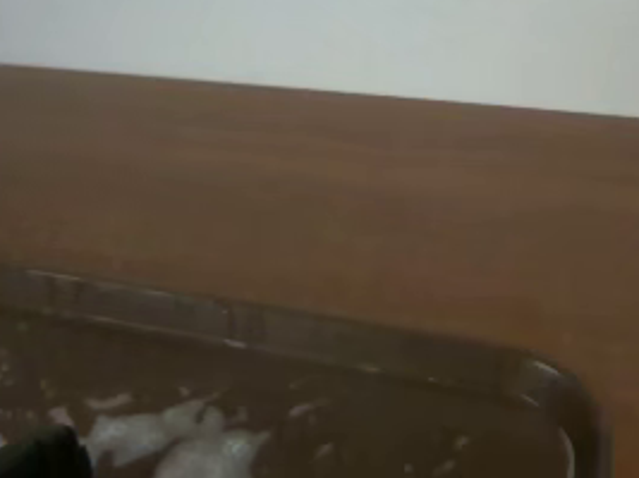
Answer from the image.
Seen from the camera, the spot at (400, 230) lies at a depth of 46.5 centimeters.
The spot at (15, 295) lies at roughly 41.9 centimeters from the camera.
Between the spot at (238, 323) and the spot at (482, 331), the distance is 11.8 centimeters.
